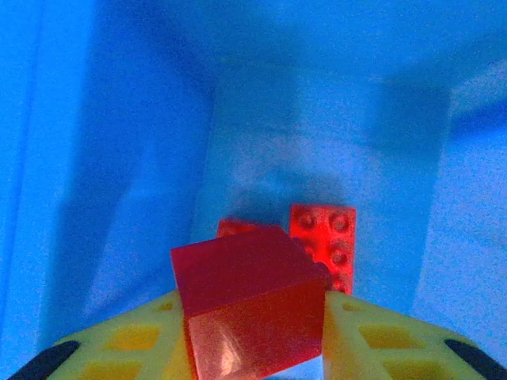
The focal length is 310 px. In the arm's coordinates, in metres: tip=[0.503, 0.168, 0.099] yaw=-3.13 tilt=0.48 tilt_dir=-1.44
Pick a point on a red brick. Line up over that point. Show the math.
Red brick: at (238, 277)
Where the gripper would land: (259, 308)
Offset right in the picture ≈ -0.006 m
Offset up in the picture ≈ 0.011 m
Picture right, in the arm's axes = (cos(yaw), sin(yaw)) = (cos(-3.13), sin(-3.13)) = (-1.000, -0.012)
Picture up, in the arm's axes = (-sin(yaw), cos(yaw)) = (0.012, -1.000)
Move = offset right × picture right + offset up × picture up = -0.006 × (-1.000, -0.012) + 0.011 × (0.012, -1.000) = (0.006, -0.011) m
Goal = tip + move = (0.503, 0.168) + (0.006, -0.011) = (0.509, 0.157) m
Length of the move = √(0.006² + (-0.011)²) = 0.013 m
Lined up before the move (within 0.02 m)? 0.013 < 0.02, so yes
